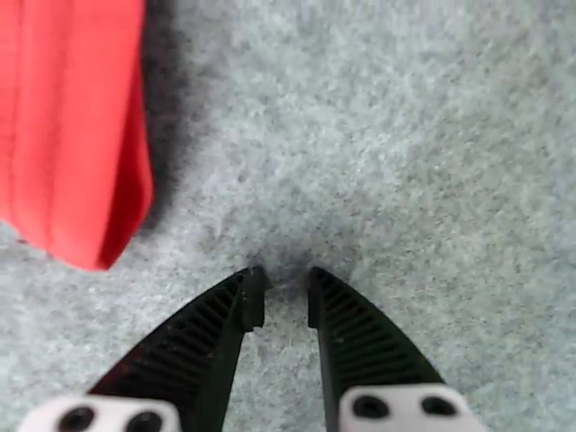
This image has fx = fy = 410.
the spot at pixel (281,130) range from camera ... 123 mm
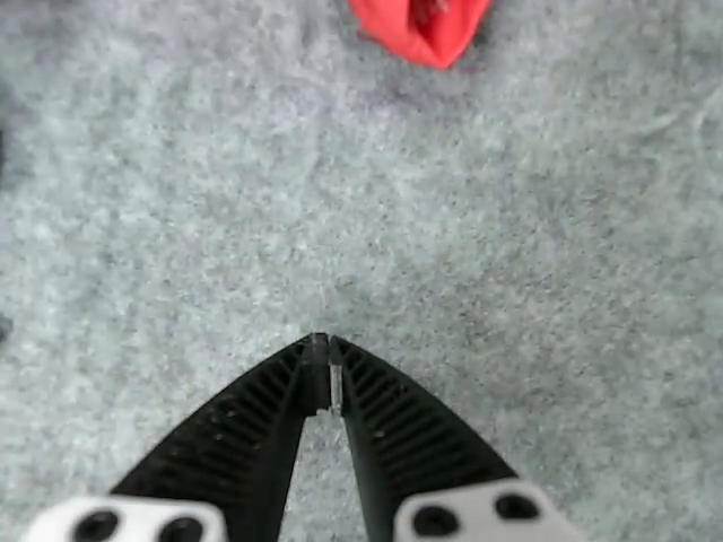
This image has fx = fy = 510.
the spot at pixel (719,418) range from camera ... 126 mm
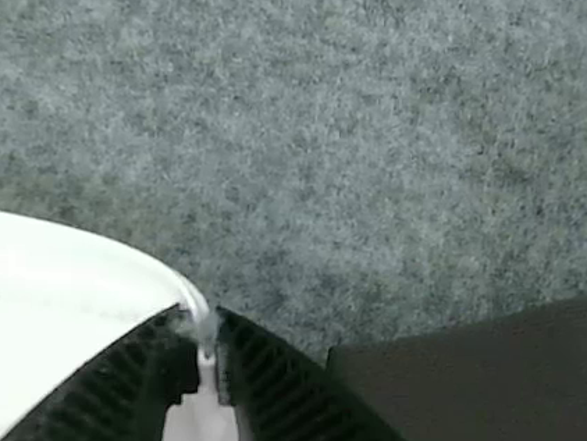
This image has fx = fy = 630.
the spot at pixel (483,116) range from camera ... 180 mm
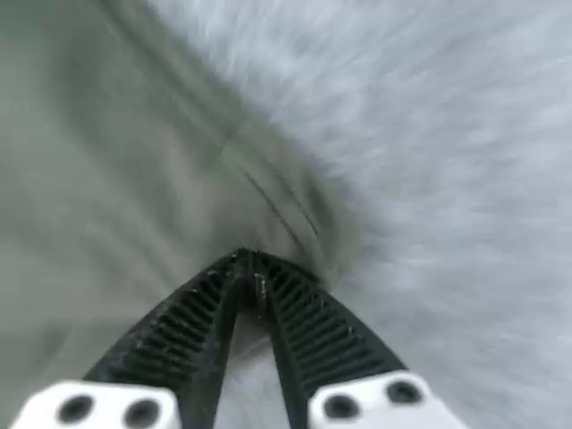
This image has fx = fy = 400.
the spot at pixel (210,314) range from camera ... 103 mm
